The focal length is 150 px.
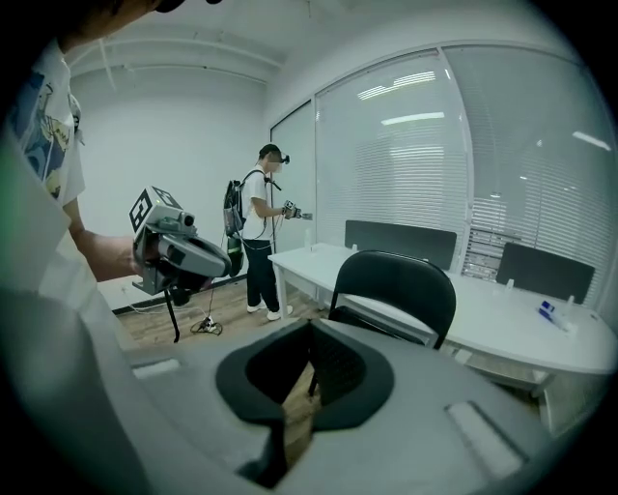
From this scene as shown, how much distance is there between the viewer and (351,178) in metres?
1.12

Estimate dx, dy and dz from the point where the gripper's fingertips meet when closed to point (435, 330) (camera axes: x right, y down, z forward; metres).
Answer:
(0.416, 0.210, 0.241)

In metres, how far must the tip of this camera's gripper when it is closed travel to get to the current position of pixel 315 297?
1.73

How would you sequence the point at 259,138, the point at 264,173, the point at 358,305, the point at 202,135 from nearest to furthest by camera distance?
the point at 358,305 → the point at 264,173 → the point at 202,135 → the point at 259,138

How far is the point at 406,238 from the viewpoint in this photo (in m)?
0.86

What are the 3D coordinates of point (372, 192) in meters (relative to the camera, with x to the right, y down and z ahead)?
(0.476, -0.429, 1.012)

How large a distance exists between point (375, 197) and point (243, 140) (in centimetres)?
205.5

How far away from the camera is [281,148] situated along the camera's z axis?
1.74 metres

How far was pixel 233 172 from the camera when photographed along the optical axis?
1783mm

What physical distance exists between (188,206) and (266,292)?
4.952 feet

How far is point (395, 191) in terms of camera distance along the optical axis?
2.903 feet

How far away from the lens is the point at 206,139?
1.43 meters

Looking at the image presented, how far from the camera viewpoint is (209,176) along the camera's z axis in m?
1.59

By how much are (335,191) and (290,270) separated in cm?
82.2

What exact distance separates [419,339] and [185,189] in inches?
96.48

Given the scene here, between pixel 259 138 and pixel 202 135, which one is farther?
pixel 259 138

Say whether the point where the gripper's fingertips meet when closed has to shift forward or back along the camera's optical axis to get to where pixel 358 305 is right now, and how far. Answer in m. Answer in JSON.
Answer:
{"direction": "forward", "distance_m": 0.464}

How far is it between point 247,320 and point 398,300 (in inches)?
57.94

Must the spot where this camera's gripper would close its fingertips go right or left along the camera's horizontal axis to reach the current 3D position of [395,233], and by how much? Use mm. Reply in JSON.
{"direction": "right", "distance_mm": 598}

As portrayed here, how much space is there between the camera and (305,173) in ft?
4.88

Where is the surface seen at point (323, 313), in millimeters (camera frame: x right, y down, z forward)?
(161, 714, 1530)

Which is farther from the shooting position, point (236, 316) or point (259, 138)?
point (259, 138)

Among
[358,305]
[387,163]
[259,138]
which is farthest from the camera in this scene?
[259,138]

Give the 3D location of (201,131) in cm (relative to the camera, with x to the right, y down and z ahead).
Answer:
(-145.3, -159.2, 135.2)

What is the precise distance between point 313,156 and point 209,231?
1636mm

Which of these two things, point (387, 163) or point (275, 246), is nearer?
point (387, 163)

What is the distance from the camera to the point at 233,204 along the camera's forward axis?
1.09 m
